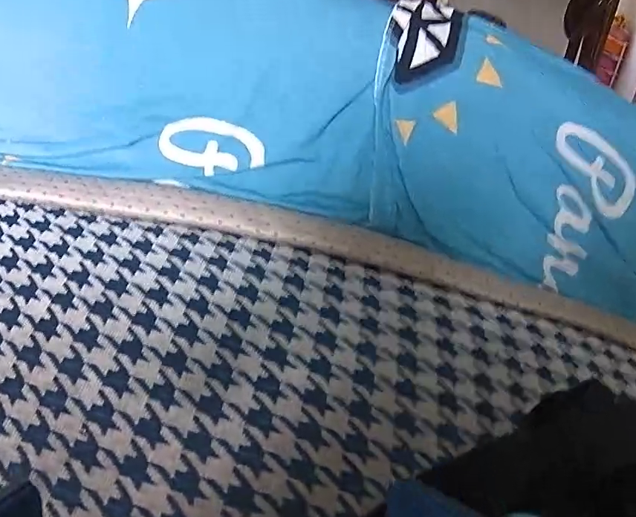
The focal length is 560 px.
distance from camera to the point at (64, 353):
0.257 m
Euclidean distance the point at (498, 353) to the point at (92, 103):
0.328 m
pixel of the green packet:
not visible
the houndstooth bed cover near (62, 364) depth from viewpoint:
0.251 m
